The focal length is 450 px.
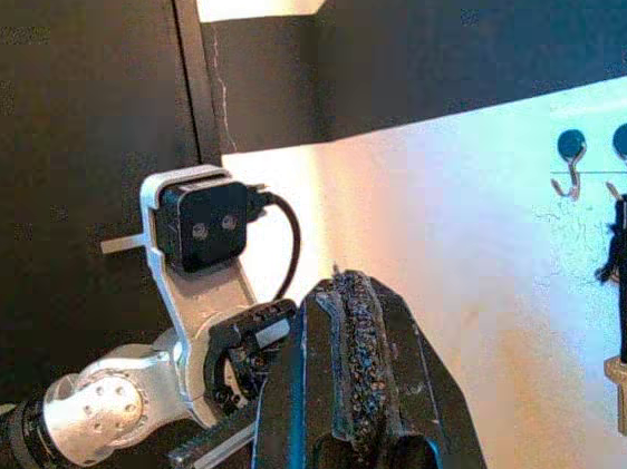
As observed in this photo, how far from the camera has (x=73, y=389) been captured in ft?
0.858

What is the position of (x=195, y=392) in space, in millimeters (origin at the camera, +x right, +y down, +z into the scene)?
(-55, 74, 210)

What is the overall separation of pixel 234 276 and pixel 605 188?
22.5 cm

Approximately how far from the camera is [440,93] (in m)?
0.437

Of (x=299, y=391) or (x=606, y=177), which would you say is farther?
(x=606, y=177)

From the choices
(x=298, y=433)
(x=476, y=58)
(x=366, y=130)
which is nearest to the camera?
(x=298, y=433)

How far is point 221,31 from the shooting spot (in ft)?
2.544

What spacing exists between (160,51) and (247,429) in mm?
737

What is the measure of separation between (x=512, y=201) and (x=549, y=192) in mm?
39

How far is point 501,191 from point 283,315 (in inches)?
9.39

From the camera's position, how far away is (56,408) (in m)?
0.254

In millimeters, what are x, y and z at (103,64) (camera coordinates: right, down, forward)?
(-347, -282, 731)

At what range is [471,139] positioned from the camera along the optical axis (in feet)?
1.305

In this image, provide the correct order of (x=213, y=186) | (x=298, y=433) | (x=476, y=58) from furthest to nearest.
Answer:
1. (x=476, y=58)
2. (x=213, y=186)
3. (x=298, y=433)

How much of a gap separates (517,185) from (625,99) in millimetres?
101

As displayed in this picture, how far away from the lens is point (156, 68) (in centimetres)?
75.5

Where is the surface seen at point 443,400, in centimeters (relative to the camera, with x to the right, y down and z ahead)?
(2.1, 2.7, 7.4)

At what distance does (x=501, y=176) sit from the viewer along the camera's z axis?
0.363m

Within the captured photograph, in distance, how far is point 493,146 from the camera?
36.8cm

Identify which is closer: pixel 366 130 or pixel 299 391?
pixel 299 391

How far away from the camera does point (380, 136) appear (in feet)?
1.976

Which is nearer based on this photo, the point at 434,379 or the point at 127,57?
the point at 434,379
